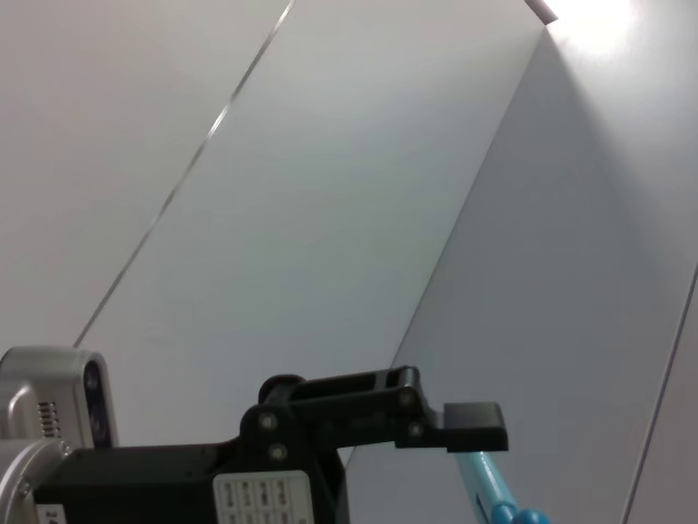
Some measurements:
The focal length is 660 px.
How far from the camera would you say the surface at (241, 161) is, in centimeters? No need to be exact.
Roughly 80 cm.

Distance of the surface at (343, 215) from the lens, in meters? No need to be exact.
Roughly 0.87 m.

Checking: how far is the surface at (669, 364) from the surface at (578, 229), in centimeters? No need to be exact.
Roughly 22 cm.

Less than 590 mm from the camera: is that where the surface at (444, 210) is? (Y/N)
N.

